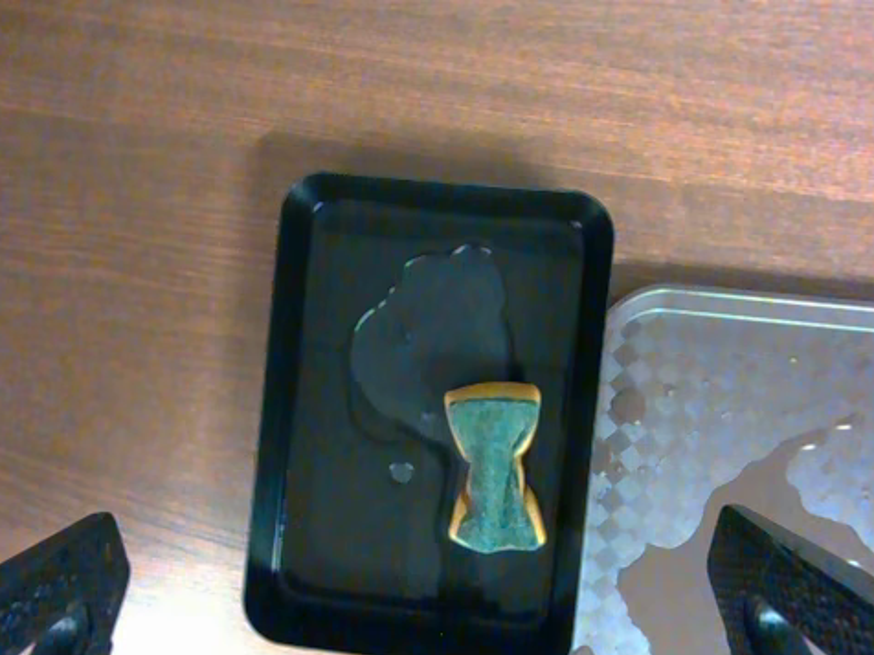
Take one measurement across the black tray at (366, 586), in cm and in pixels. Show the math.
Physical size: about 19.5 cm
Edge pixels: (264, 403), (589, 435)
Size in the image = sqrt((589 - 264)^2 + (435 - 403)^2) = 327 px
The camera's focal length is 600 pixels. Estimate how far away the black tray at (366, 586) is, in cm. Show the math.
Depth = focal length * physical size / size in the image = 600 * 19.5 / 327 = 35.8 cm
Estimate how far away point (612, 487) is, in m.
0.36
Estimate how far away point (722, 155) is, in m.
0.36
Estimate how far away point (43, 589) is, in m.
0.07
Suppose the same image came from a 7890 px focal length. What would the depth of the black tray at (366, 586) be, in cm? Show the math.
Depth = focal length * physical size / size in the image = 7890 * 19.5 / 327 = 470.5 cm
